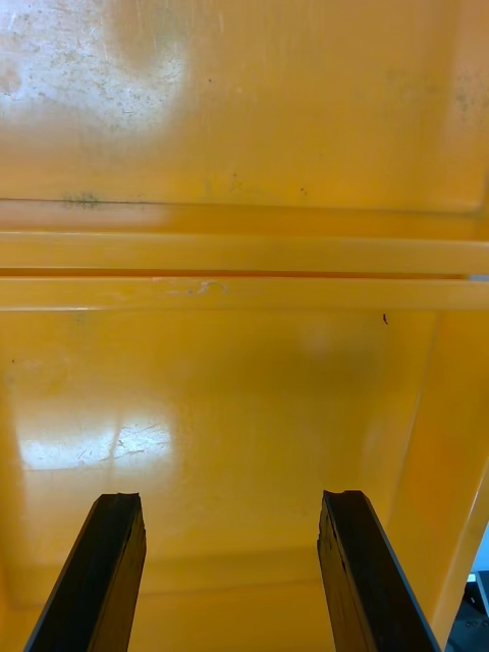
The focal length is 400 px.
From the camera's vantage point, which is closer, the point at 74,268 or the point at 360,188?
the point at 74,268

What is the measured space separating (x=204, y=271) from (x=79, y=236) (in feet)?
0.167

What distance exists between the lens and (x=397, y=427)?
288mm

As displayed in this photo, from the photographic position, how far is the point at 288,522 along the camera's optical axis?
31.0 centimetres

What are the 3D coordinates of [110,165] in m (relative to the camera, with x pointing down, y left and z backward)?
(-0.077, 0.064, -0.204)

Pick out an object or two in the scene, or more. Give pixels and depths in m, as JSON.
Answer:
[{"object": "rims", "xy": [246, 275], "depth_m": 0.170}]

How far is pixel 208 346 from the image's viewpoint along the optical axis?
0.811 ft

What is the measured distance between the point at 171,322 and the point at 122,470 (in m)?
0.115

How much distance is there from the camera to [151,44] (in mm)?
187

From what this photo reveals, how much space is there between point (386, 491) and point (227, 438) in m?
0.139

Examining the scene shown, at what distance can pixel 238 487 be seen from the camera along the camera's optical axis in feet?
0.955

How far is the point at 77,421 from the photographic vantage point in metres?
0.256

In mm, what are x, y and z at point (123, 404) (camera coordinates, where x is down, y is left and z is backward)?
(57, 71, -255)

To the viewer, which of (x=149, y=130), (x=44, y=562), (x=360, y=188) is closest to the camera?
(x=149, y=130)

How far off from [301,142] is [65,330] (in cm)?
16.9

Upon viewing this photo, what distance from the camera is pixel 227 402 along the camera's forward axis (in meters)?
0.264

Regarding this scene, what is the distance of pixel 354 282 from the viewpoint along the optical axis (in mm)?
173

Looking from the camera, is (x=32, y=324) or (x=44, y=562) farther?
(x=44, y=562)
